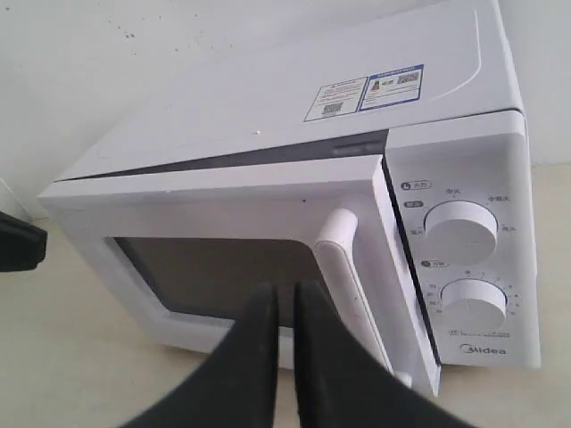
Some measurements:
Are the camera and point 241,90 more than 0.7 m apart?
no
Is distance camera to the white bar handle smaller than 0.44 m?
yes
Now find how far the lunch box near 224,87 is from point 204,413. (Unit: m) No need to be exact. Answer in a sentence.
I don't see any lunch box in this image.
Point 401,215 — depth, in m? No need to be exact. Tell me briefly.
Approximately 0.32 m.
